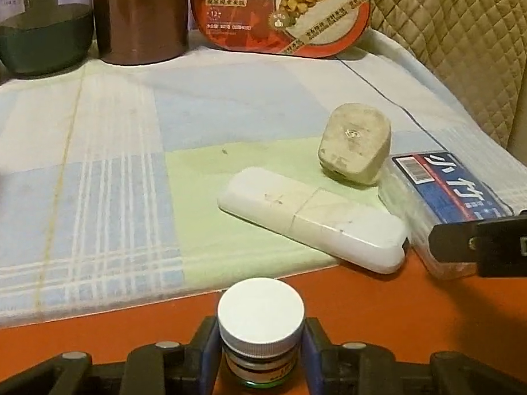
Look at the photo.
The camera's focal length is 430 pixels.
**Suppose a fan blew on the beige plug adapter from the side that faces away from the centre of the picture. Which way would it get pushed, right or left?**
left

**With the gripper at the image centre, which of its sides is more likely to bump the beige plug adapter, right or left?**
right

